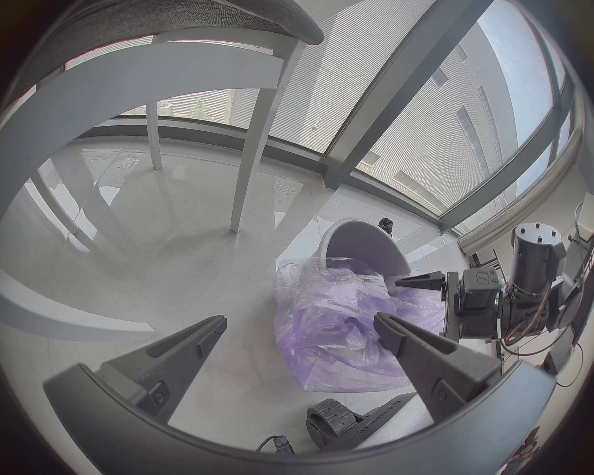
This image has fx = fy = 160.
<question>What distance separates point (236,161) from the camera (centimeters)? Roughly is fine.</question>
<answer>About 55 cm</answer>
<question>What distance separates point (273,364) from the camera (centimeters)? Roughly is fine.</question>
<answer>About 30 cm</answer>
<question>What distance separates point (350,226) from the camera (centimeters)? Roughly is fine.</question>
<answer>About 29 cm</answer>
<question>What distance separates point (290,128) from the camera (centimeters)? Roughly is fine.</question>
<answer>About 59 cm</answer>
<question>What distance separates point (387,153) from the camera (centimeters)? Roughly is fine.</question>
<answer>About 71 cm</answer>
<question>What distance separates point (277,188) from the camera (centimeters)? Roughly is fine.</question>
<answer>About 57 cm</answer>
